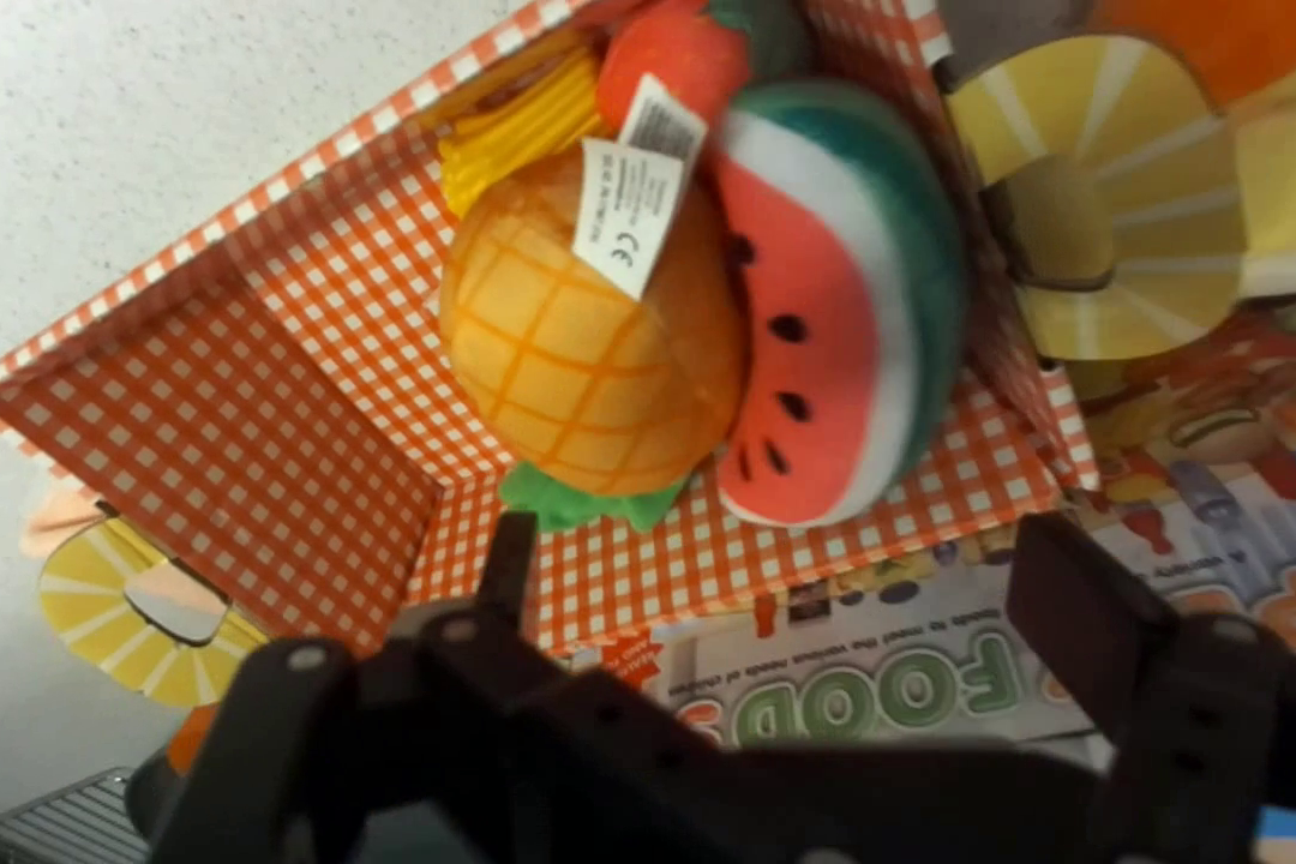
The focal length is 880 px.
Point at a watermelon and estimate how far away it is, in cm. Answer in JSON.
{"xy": [841, 220], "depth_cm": 18.9}
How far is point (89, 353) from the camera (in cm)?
28.3
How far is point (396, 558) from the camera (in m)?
0.363
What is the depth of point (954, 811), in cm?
8.6
